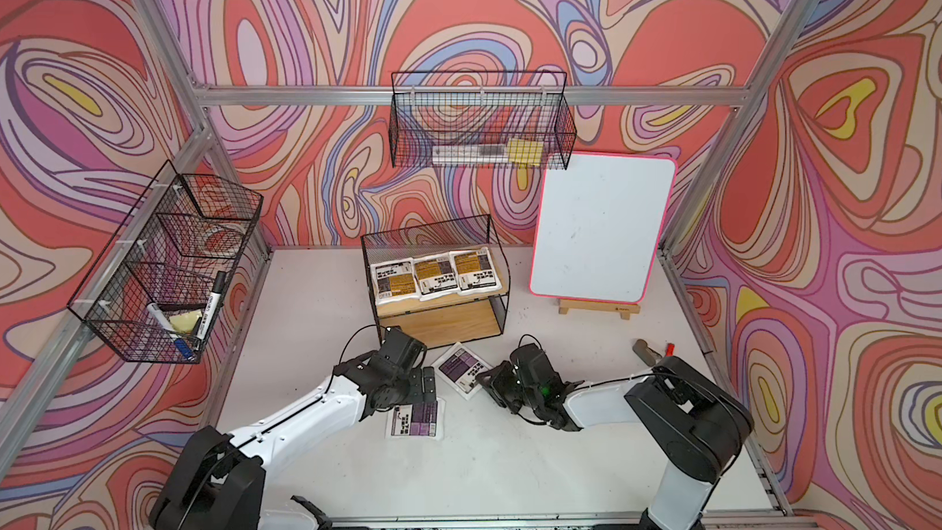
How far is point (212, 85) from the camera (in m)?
0.901
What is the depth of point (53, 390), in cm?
56.3
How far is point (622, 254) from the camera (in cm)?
101.0
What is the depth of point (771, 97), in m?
0.879
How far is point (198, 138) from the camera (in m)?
0.935
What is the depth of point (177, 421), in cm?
87.1
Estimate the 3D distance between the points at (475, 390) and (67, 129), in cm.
83.5
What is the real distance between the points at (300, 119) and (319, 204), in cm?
24.3
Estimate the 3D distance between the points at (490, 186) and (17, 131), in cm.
88.2
